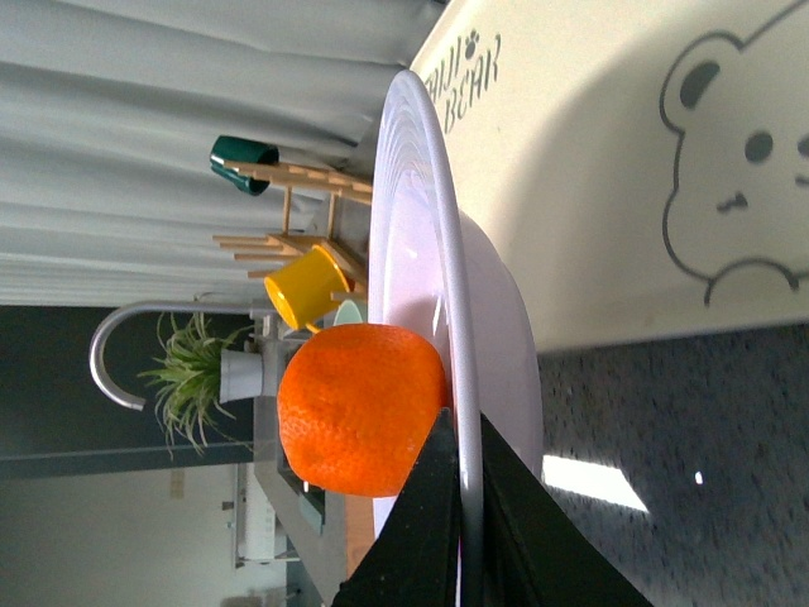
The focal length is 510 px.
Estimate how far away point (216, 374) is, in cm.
149.6
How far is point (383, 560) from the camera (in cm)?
6.2
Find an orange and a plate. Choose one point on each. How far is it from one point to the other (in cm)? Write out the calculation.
Orange: at (363, 386), depth ≈ 15.0 cm
Plate: at (484, 323), depth ≈ 12.4 cm
Offset in the image plane ≈ 3.7 cm
Depth offset = 15.0 − 12.4 = 2.6 cm
Straight-line distance = √(offset in the image plane² + depth offset²) = √(3.7² + 2.6²) = 4.5 cm
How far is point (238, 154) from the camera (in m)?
0.634
